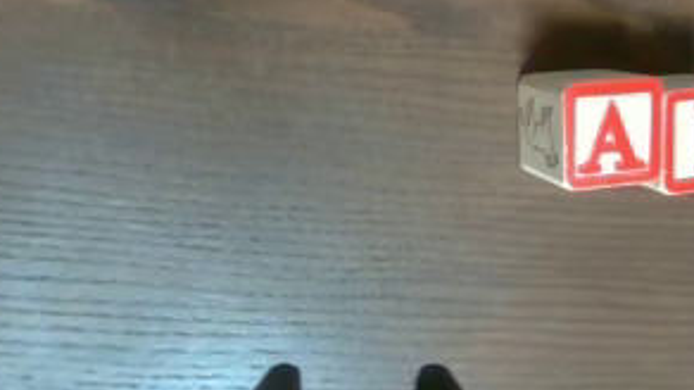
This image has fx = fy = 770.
quick q: pixel (205, 343) under 0.1 meters from the cam? Return JSON.

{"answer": false}

Camera-to-pixel (86, 265) range? (in meters) Return JSON.

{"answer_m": 0.217}

What depth does the camera see pixel (101, 17) at? (in meters) Return JSON.

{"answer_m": 0.203}

How far does pixel (205, 343) sit from pixel (101, 17)? (in meters) Return JSON.

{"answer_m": 0.097}

How far does pixel (158, 189) lie from the point of view of this shot? (in meters) Return JSON.

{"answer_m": 0.216}

Please tell me the depth of pixel (305, 203) as seen from the camera. (in meters) Return JSON.

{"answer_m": 0.227}

